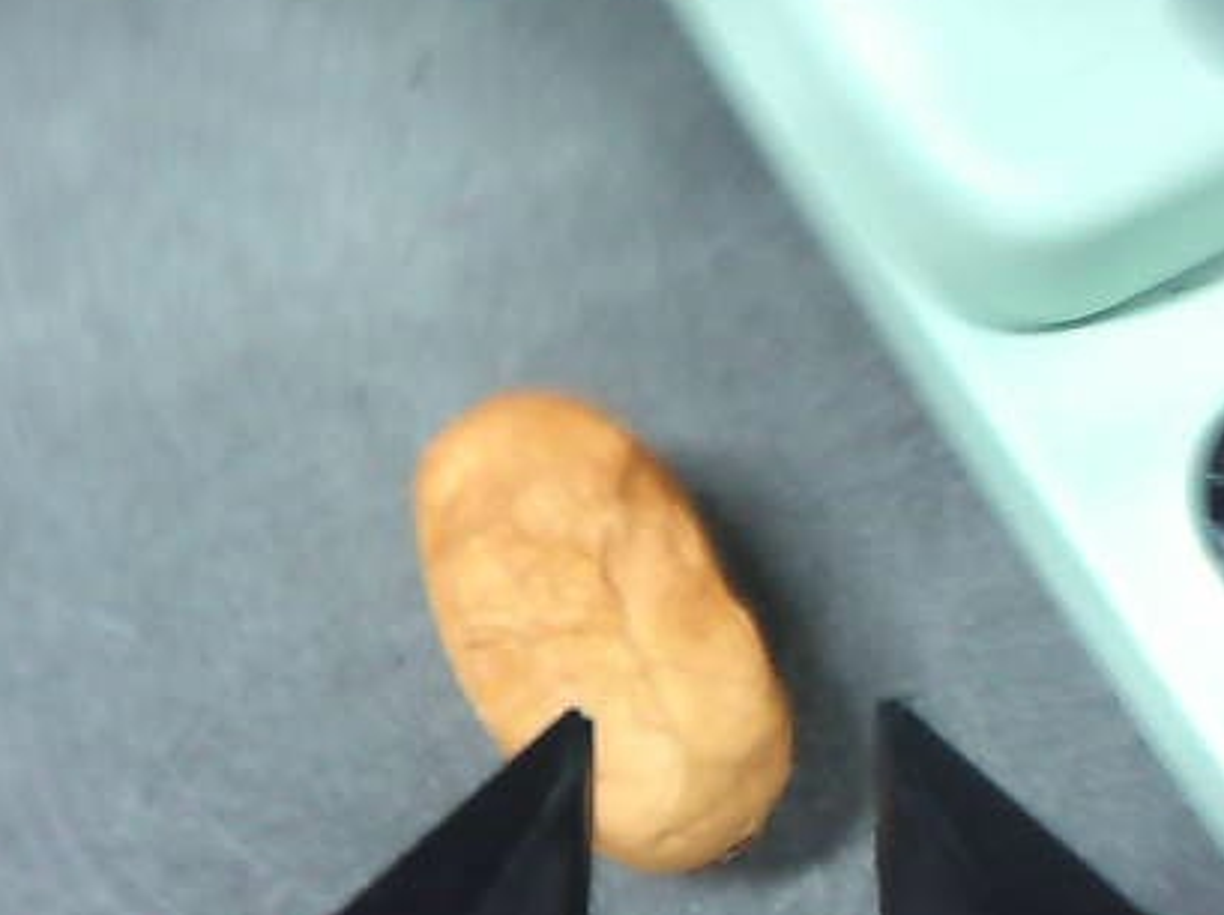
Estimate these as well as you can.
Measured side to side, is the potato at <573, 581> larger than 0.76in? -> yes
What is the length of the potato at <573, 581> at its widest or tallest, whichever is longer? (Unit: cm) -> 9.2cm
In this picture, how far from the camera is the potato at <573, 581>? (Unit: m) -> 0.234m
